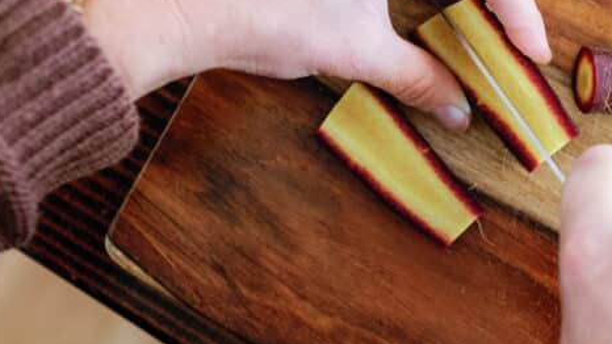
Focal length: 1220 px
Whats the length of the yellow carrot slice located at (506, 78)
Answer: 6.9 centimetres
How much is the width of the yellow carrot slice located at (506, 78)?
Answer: 2.7 centimetres
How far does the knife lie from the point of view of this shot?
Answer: 46.6 centimetres
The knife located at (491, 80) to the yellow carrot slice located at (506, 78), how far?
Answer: 0.5 centimetres
